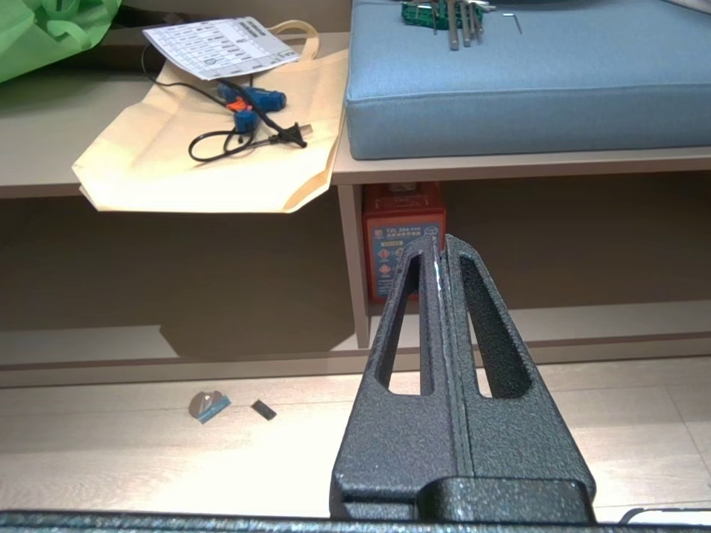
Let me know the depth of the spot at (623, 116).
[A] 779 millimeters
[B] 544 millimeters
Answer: [B] 544 millimeters
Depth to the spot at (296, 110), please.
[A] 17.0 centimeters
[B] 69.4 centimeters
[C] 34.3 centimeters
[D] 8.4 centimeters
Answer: [B] 69.4 centimeters
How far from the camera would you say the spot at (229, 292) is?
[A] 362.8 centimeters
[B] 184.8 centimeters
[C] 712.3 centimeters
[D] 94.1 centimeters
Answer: [D] 94.1 centimeters
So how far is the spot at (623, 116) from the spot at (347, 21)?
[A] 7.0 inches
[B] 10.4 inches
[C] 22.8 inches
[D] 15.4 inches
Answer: [C] 22.8 inches
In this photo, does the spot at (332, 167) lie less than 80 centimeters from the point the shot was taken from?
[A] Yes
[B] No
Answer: [A] Yes
